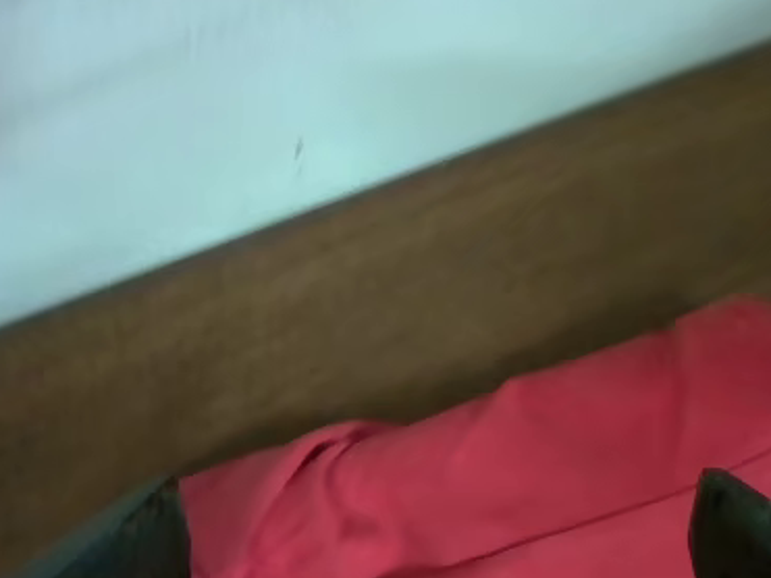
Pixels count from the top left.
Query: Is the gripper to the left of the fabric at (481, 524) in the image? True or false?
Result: True
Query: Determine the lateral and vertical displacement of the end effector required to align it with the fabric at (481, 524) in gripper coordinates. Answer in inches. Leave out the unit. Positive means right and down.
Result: (0.4, 3.3)
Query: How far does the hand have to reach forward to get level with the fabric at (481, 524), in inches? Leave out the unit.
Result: 2.9
